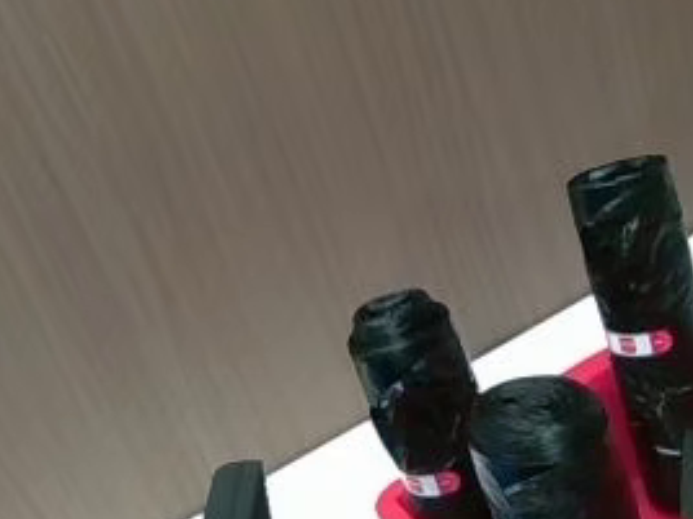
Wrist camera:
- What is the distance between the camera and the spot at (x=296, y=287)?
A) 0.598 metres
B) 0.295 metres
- A
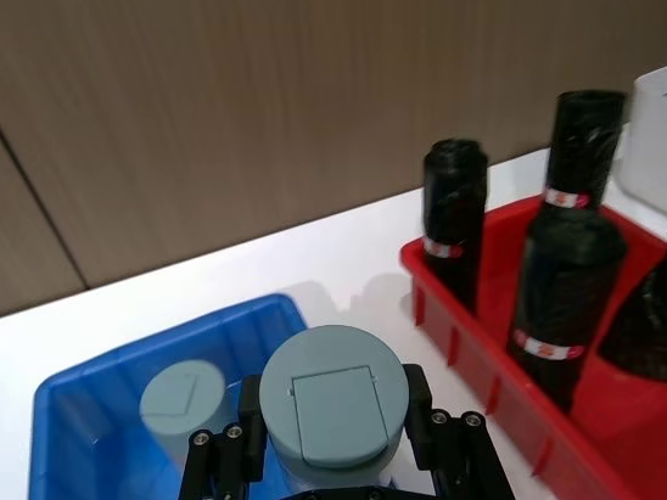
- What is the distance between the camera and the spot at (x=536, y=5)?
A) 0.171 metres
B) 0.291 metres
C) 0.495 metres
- C
